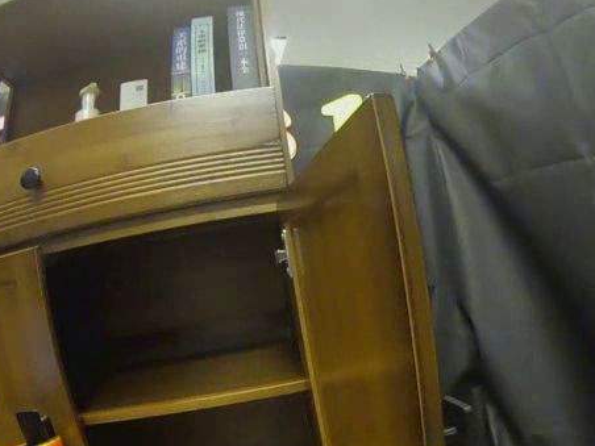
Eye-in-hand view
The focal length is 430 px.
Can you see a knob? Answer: Yep
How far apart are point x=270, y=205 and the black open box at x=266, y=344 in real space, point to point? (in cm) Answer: I'd need a view that shows the black open box, and this one doesn't.
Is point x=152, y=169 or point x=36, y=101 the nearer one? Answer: Point x=152, y=169
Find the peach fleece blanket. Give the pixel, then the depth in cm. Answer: I can't find the peach fleece blanket in this picture.
